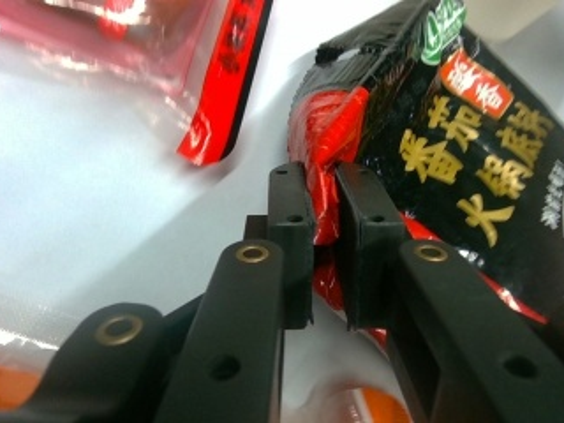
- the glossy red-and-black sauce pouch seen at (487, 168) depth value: 0.134 m.
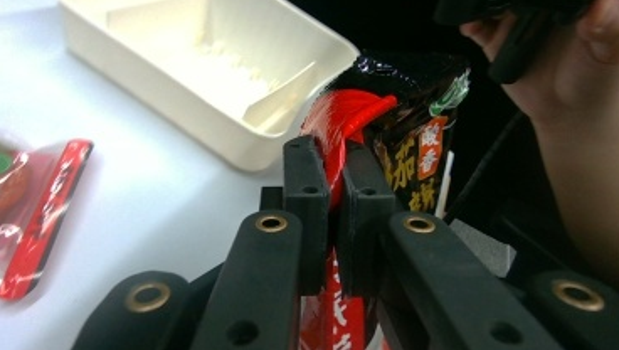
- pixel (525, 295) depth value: 0.062 m.
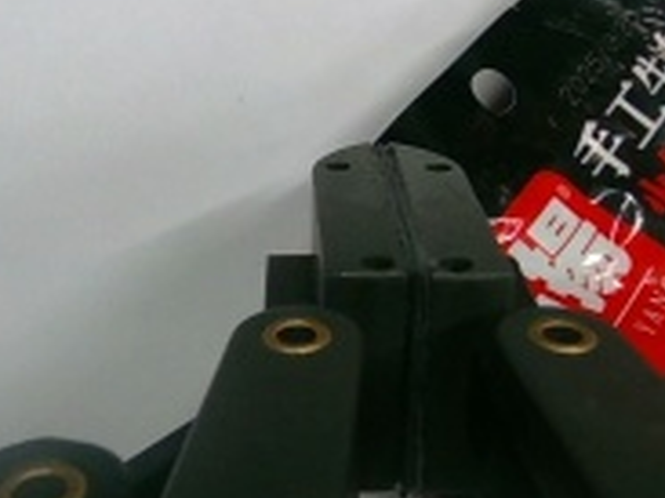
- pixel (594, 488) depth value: 0.056 m.
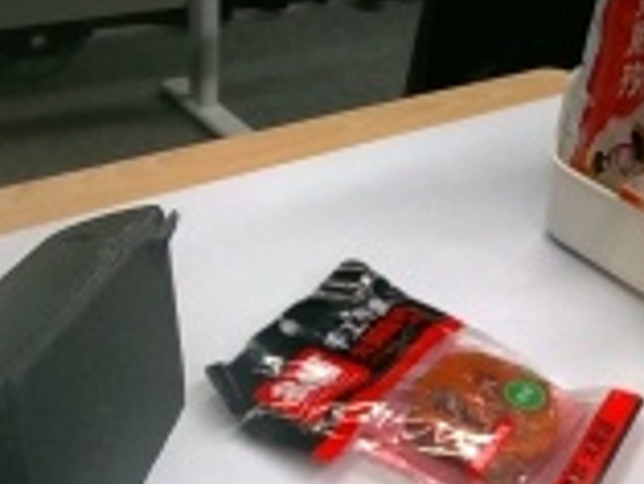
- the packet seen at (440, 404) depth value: 0.342 m.
